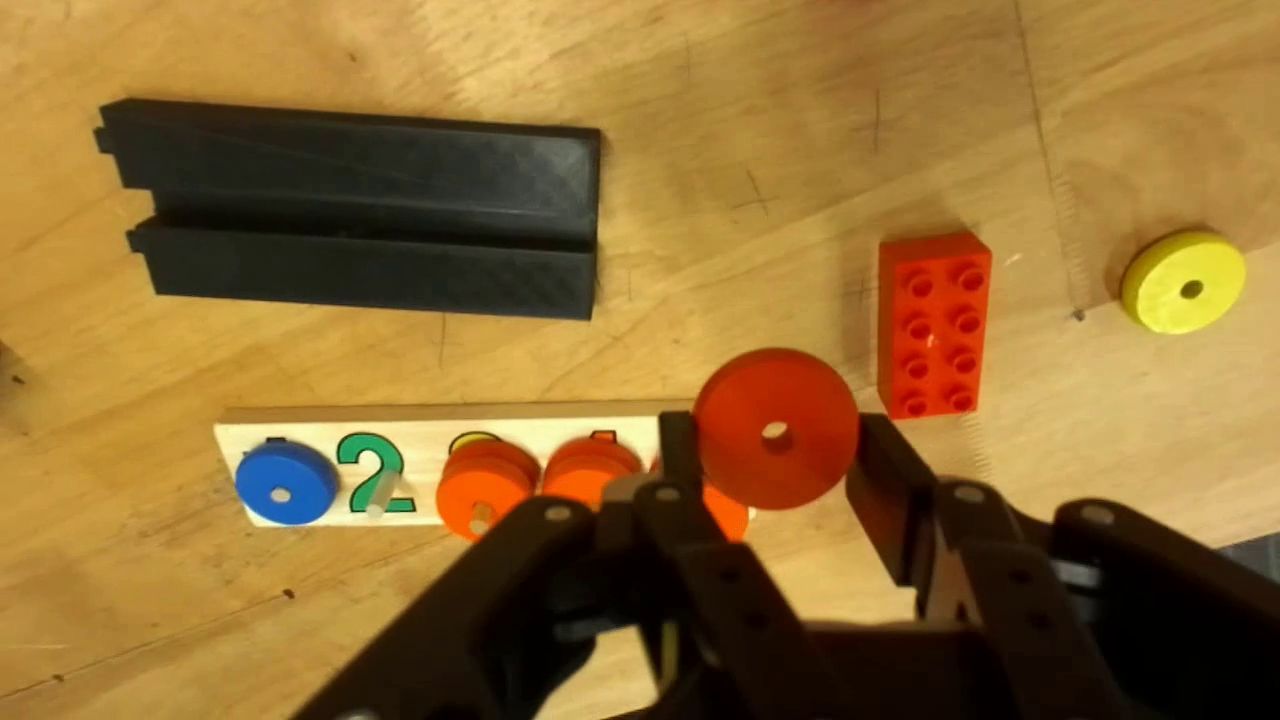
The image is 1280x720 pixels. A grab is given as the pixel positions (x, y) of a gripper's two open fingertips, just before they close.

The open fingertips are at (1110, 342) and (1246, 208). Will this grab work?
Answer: Yes

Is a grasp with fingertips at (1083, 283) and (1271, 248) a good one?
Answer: Yes

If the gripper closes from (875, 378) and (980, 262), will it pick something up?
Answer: No

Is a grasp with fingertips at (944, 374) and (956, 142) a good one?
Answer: No

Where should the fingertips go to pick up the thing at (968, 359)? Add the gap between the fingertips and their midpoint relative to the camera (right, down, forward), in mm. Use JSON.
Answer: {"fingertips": [[848, 332], [1004, 313]], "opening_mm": 54, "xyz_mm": [101, -15, 262]}

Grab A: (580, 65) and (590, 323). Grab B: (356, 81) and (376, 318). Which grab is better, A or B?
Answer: B

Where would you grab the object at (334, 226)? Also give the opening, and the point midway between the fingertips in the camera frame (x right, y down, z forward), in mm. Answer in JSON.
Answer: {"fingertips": [[340, 76], [373, 321]], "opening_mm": 84, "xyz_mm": [-95, -52, 246]}

